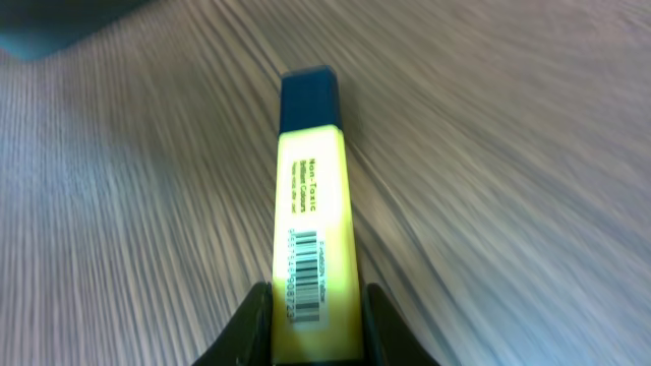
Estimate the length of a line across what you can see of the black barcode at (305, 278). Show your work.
Actual size: about 2.5 cm
Endpoints: (305, 232), (305, 321)
Apparent size = 321 - 232 = 89 px
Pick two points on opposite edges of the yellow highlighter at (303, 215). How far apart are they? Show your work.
Actual size: about 2.4 cm
Endpoints: (276, 215), (351, 215)
Apparent size = 351 - 276 = 75 px
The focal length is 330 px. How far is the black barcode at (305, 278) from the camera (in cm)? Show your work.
Depth = focal length * actual size / apparent size = 330 * 2.5 / 89 = 9.3 cm
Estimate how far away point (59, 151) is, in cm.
16.7
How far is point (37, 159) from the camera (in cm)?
16.8
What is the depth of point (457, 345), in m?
0.10
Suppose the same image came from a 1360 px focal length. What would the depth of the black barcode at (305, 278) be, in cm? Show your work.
Depth = focal length * actual size / apparent size = 1360 * 2.5 / 89 = 38.2 cm
